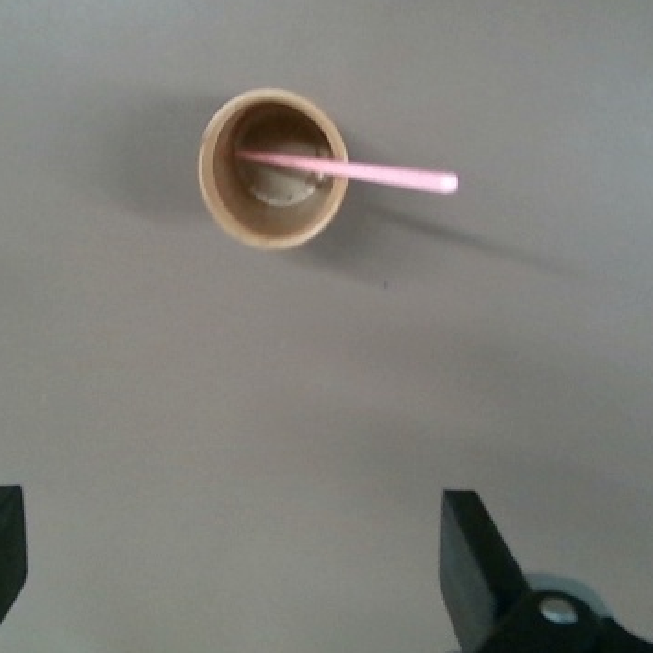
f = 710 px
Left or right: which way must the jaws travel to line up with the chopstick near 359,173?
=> right
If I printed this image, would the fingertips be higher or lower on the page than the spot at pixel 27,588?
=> higher
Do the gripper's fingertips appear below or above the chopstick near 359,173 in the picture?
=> below
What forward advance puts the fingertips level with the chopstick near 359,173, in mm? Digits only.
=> 190
